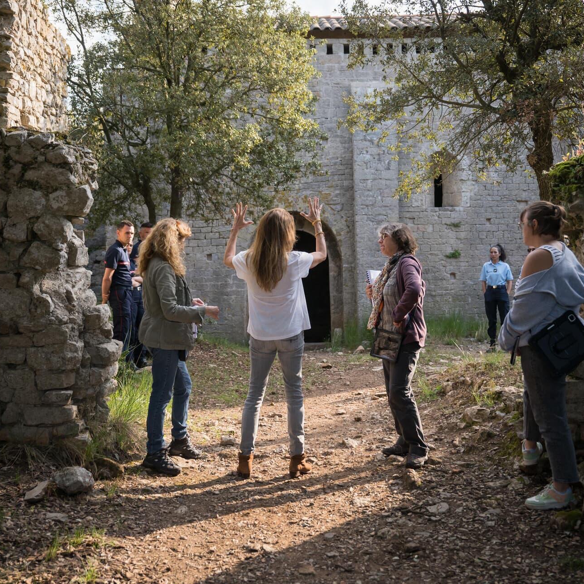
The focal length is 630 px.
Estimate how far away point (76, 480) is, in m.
4.055
